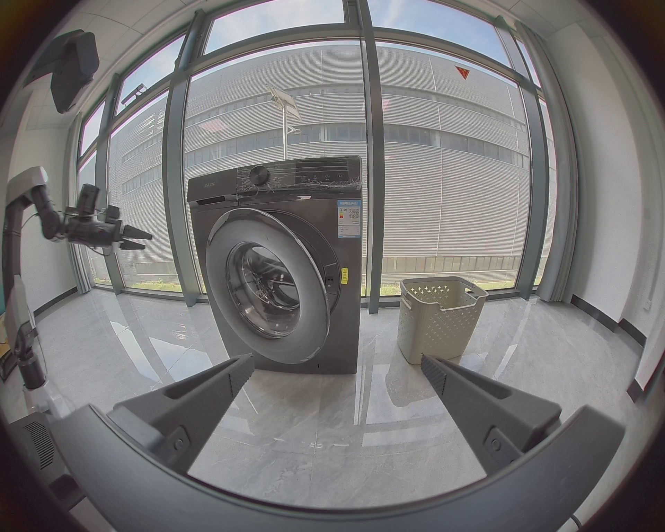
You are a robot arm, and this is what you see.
1. depth from camera for the basket at (440,315)
A rough figure will do. Answer in a sentence.
The distance from the camera to the basket at (440,315) is 63cm.
2. What's the straight distance from the basket at (440,315) over to point (416,240)? A rough figure will do. Answer in a sentence.
The basket at (440,315) and point (416,240) are 64cm apart.
3. Can you tell how far point (416,240) is from the camera? A rough figure will do. Answer in a sentence.
The camera is separated from point (416,240) by 114cm.
4. How much larger is the depth of point (387,123) than that of point (372,388)? A rough figure will do. Answer in a sentence.
With point (372,388) set to zero depth, point (387,123) sits at 26cm.
5. Range to point (483,229)? A rough figure will do. Answer in a sentence.
Point (483,229) appears at a camera distance of 110cm.
6. i need the depth for point (490,241)
A rough figure will do. Answer in a sentence.
Looking through the camera, point (490,241) is about 112cm away.
7. Checking: how far is point (194,272) from my camera right now? A rough figure will do. Answer in a sentence.
The distance from the camera to point (194,272) is 129cm.
8. Looking at this photo, what's the depth of point (188,165)? A rough figure will do. Answer in a sentence.
The picture puts point (188,165) at a depth of 103cm.
